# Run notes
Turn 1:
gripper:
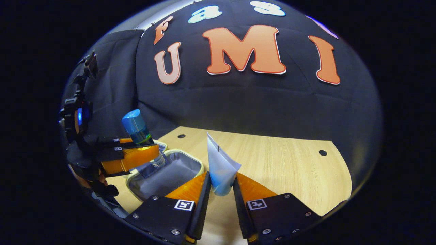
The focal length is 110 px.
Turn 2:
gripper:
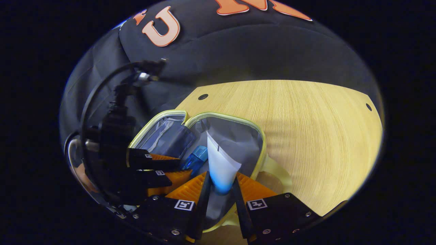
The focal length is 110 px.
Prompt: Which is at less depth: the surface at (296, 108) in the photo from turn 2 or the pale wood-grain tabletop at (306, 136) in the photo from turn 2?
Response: The pale wood-grain tabletop at (306, 136) in the photo from turn 2, I think.

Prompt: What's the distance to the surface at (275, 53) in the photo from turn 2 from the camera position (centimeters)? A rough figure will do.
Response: About 27 centimeters from the camera.

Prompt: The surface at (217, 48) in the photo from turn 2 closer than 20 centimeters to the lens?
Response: no

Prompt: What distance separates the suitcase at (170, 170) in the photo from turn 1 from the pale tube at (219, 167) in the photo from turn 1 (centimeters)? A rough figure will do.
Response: It's about 36 centimeters.

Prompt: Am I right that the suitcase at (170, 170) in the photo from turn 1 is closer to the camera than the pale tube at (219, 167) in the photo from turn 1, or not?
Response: no

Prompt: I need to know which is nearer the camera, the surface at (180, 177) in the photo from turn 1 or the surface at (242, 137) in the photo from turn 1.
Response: The surface at (180, 177) in the photo from turn 1 is closer.

